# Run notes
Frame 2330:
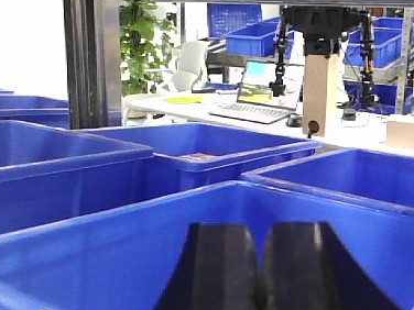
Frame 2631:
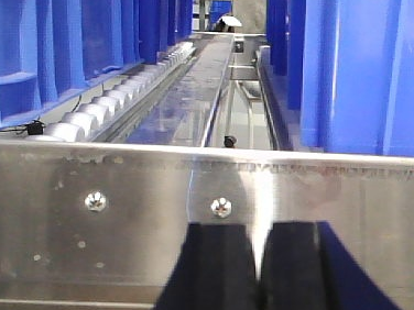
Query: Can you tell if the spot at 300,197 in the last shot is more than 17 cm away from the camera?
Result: Yes
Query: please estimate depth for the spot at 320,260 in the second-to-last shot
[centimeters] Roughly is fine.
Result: 11 cm
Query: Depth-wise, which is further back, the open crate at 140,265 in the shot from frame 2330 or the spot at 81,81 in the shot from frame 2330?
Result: The spot at 81,81 in the shot from frame 2330
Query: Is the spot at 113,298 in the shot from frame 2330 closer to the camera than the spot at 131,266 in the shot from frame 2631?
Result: No
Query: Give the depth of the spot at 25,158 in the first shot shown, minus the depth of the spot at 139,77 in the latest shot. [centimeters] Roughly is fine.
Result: 32 cm
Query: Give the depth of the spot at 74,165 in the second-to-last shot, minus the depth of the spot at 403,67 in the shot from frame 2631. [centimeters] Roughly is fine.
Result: 42 cm
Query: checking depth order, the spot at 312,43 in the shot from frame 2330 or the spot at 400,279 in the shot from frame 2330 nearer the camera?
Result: The spot at 400,279 in the shot from frame 2330
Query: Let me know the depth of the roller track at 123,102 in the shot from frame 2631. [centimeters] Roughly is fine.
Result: 50 cm
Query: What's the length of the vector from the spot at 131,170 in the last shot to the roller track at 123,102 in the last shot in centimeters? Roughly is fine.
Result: 26 cm
